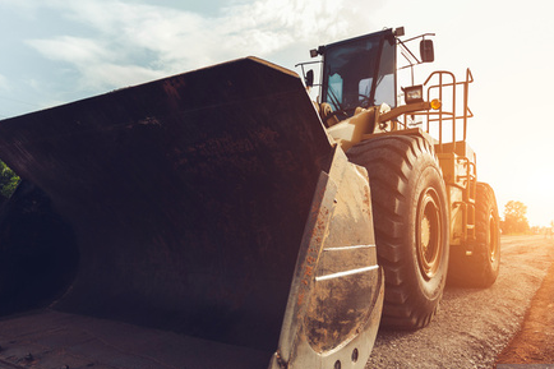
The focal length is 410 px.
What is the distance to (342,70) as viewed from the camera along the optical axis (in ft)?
15.9

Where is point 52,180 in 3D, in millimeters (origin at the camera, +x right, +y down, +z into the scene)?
(-1700, -21, 3193)

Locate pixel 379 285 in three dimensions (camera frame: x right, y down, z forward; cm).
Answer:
(56, 55, 214)

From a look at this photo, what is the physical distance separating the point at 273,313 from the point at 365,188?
0.93m

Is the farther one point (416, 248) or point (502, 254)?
point (502, 254)

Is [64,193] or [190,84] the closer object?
[190,84]

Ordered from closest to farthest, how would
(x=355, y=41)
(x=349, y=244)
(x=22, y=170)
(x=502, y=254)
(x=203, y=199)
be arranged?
(x=349, y=244) → (x=203, y=199) → (x=22, y=170) → (x=355, y=41) → (x=502, y=254)

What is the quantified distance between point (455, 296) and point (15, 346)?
415cm

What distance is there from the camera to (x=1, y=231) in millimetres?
3157

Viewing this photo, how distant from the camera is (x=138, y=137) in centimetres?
257

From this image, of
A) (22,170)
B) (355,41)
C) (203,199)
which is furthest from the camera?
(355,41)

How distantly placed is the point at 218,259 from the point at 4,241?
68.1 inches

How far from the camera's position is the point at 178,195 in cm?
274

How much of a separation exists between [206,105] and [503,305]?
389 centimetres

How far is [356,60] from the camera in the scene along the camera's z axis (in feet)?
15.6

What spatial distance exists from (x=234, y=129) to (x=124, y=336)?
1503 mm

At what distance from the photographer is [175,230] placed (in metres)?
2.89

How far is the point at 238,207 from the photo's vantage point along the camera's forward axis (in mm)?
2560

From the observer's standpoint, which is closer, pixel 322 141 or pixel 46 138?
pixel 322 141

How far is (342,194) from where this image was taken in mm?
1906

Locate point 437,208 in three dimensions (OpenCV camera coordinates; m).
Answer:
(1.39, 0.21, 3.46)

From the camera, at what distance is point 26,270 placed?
327 centimetres

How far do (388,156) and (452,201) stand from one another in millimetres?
1937
